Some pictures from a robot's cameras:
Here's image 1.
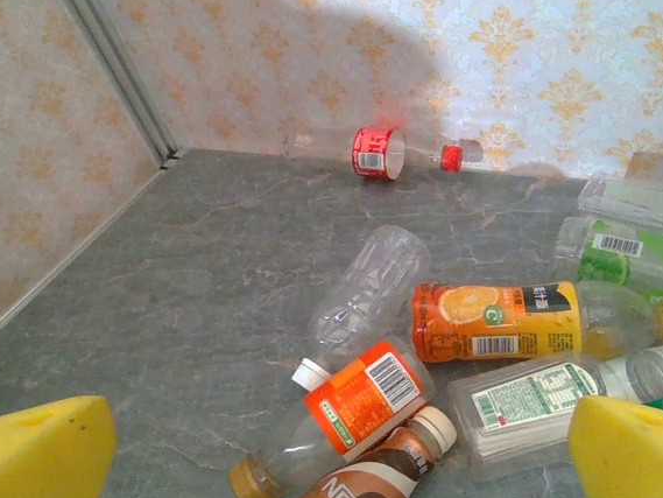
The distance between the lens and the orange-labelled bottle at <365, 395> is 12.6 inches.
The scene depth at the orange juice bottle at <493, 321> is 13.4 inches.
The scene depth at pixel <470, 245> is 18.7 inches.
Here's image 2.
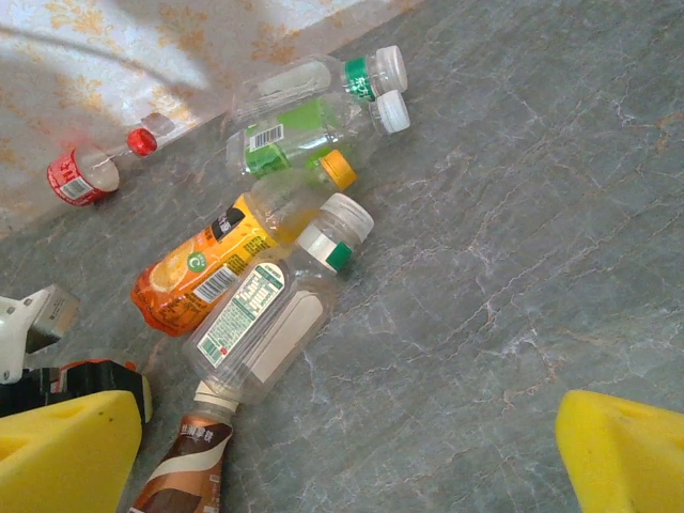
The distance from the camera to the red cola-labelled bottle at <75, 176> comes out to 18.9 inches.
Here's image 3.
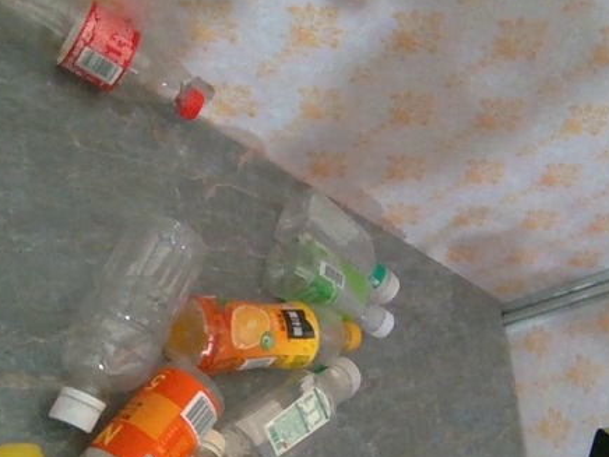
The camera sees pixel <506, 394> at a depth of 32.7 inches.
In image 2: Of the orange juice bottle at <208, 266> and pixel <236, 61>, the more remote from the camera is pixel <236, 61>.
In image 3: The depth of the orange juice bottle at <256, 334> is 17.7 inches.
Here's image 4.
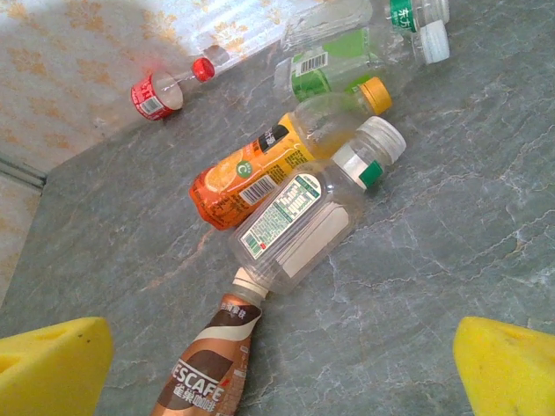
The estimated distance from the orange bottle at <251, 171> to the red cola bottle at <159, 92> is 10.8 inches.
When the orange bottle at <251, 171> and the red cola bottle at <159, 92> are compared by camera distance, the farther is the red cola bottle.
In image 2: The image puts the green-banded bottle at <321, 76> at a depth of 14.6 inches.
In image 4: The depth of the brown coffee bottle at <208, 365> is 10.2 inches.
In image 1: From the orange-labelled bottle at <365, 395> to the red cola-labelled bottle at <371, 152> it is 12.5 inches.
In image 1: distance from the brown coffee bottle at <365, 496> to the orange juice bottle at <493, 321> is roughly 6.1 inches
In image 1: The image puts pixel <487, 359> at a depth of 14.8 inches.
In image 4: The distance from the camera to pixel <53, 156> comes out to 28.0 inches.
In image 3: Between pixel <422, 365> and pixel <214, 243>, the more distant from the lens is pixel <422, 365>.
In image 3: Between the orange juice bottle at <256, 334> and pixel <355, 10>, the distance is 11.6 inches.
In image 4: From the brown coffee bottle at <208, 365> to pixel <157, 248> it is 8.1 inches.
